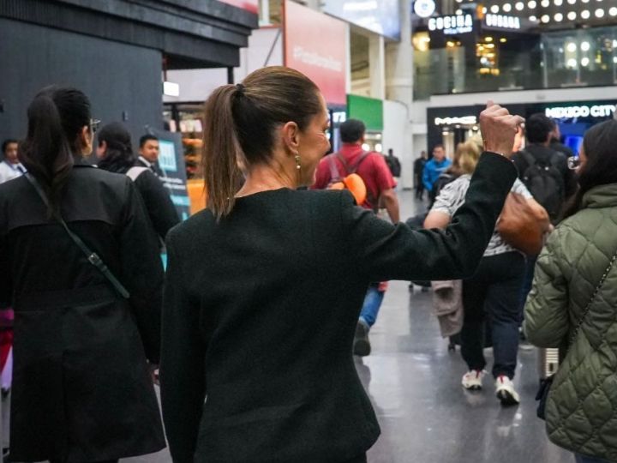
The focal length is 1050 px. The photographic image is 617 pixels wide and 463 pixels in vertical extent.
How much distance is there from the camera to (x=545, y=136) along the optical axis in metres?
8.07

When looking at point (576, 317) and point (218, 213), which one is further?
point (576, 317)

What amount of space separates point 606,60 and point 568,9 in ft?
31.0

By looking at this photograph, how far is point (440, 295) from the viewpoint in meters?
7.20

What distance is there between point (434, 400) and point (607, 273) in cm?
375

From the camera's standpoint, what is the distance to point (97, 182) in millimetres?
3788

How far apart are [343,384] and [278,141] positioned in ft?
1.82

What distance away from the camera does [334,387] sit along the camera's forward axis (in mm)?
2291

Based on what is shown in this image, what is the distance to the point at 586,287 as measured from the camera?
3.62 m

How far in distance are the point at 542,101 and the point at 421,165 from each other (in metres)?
4.62

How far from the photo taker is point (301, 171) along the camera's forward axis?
236 centimetres

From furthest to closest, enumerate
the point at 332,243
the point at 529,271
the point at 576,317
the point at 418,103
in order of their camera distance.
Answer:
the point at 418,103 → the point at 529,271 → the point at 576,317 → the point at 332,243

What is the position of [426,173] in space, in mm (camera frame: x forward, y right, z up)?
(26411, 2959, 1453)

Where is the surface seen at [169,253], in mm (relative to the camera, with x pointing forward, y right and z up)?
(2408, -319, -50)

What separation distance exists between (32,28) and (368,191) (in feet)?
20.2

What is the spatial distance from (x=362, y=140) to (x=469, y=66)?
27.2 metres

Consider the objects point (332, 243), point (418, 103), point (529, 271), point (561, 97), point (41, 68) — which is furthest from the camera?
point (418, 103)

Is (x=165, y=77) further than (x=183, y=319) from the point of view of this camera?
Yes

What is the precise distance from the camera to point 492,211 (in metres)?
2.34

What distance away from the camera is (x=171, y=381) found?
2.42m

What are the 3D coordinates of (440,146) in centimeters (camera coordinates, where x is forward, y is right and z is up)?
(2551, 321, 207)

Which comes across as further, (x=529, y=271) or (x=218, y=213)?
(x=529, y=271)

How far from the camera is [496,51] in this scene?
36543 mm
